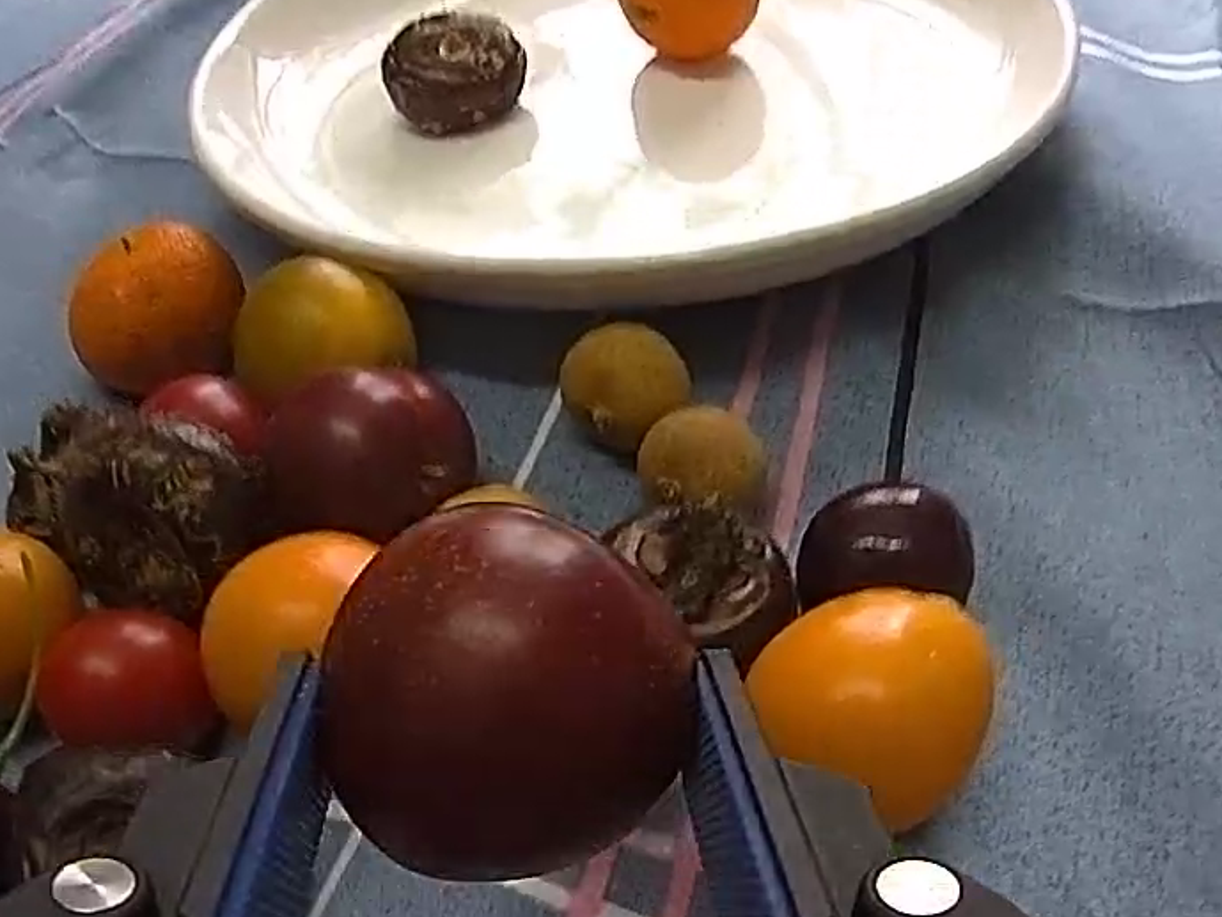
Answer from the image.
Q: Suppose the dark brown chestnut located at <726, 577> slid a tiny bit right within the picture. Would its on-screen distance from the dark brown fruit located at <508, 705> grow?
A: yes
Q: Would a block dropped immediately to the image-left of the orange fruit located at <153, 305> crowd the space between the orange fruit located at <153, 305> and the dark brown chestnut located at <726, 577>?
A: no
Q: After img = np.flipud(img), which side of the orange fruit located at <153, 305> is the dark brown fruit located at <508, 705> on, left or right?
A: right
Q: Towing the orange fruit located at <153, 305> and the dark brown fruit located at <508, 705> away from the lens together, is the orange fruit located at <153, 305> the trailing one?
A: no
